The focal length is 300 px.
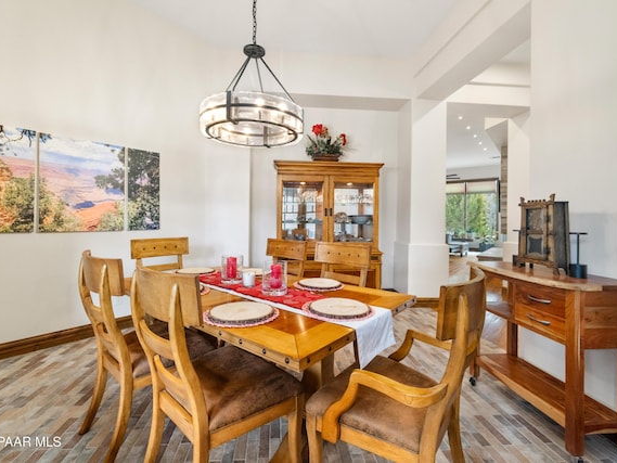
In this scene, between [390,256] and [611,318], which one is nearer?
[611,318]

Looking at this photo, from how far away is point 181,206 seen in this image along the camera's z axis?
3427mm

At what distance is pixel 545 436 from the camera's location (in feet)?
5.41

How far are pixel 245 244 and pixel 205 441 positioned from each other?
2862 mm

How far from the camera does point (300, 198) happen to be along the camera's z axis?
3942 mm

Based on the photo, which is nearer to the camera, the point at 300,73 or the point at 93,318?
the point at 93,318

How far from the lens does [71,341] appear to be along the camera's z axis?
264 centimetres

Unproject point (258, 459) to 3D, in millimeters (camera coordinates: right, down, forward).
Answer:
(-245, 1106, 1430)

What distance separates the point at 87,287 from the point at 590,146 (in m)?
2.85

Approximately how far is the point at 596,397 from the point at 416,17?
135 inches

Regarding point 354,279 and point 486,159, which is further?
point 486,159

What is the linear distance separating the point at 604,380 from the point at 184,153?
395 centimetres

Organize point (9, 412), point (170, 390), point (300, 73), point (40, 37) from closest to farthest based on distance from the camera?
point (170, 390) → point (9, 412) → point (40, 37) → point (300, 73)

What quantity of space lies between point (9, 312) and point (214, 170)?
7.60 ft

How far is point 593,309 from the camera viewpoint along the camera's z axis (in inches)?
56.7

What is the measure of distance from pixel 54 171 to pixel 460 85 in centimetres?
415

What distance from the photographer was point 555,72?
1923mm

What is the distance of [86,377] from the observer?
2.08 meters

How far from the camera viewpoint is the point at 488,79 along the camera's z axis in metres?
3.96

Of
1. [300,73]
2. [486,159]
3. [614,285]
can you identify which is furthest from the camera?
[486,159]

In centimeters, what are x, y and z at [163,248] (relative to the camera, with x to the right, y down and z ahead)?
(-125, 15, 250)

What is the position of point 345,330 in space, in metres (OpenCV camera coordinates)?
(0.15, 0.40, 1.20)

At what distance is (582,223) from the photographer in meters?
1.78
